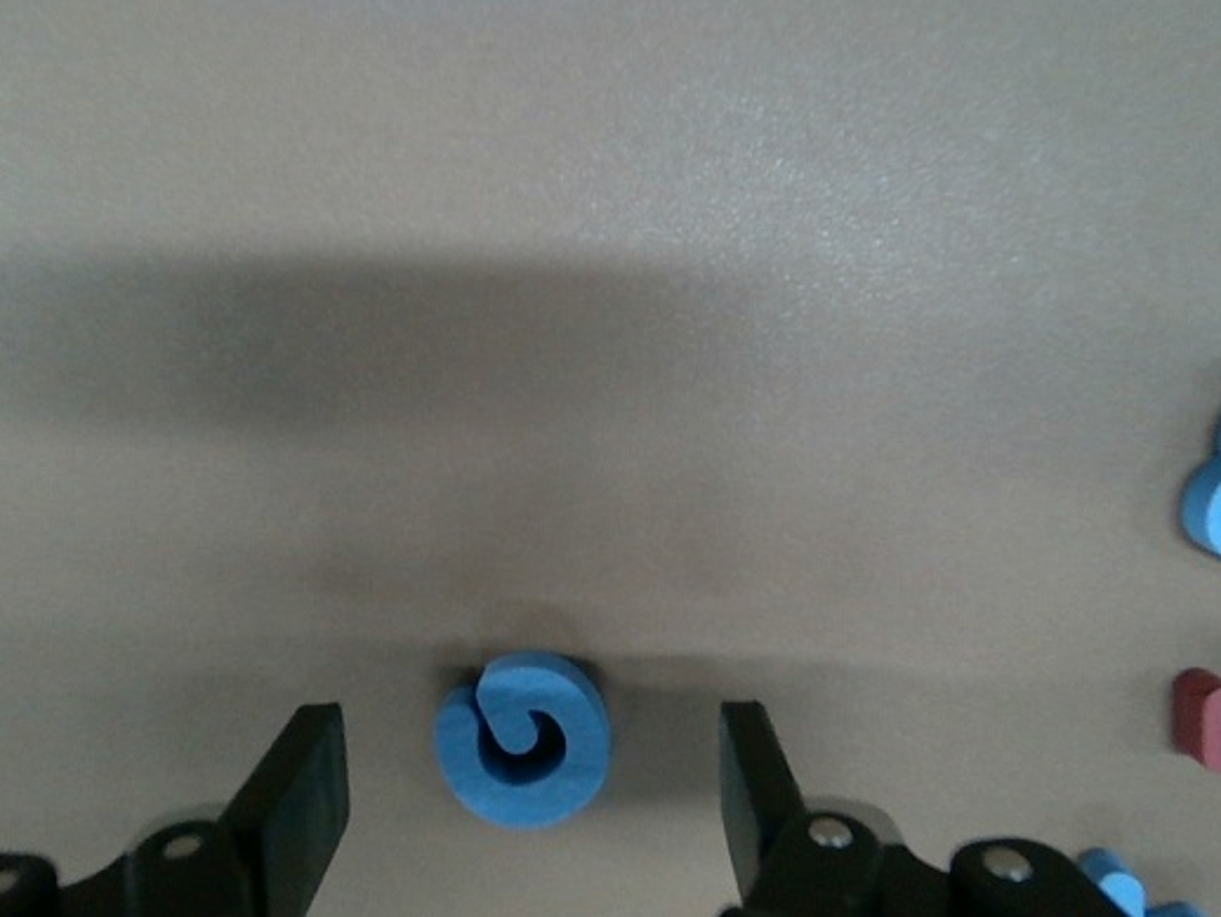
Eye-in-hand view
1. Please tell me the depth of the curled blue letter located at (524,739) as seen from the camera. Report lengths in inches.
approximately 6.5 inches
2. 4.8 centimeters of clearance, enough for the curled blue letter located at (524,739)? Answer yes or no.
yes
